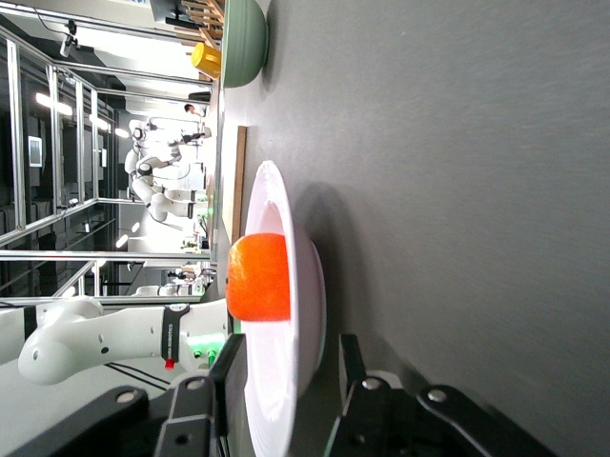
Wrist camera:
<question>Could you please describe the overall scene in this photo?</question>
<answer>The photo is turned on its side and shows a grey tabletop with a few kitchen-style items on it, seen past dark gripper fingers. Behind the table are white robot arms and metal framing in what looks like a lab or workshop. Bright lights are visible in the background.</answer>
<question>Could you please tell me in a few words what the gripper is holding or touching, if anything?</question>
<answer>Possibly the white dish's rim</answer>
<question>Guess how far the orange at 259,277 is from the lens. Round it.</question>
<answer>around 25 centimetres</answer>
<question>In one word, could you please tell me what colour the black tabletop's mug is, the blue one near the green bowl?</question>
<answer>Yellow</answer>
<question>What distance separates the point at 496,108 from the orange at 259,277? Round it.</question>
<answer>around 18 centimetres</answer>
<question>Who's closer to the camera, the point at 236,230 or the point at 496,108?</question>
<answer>the point at 496,108</answer>
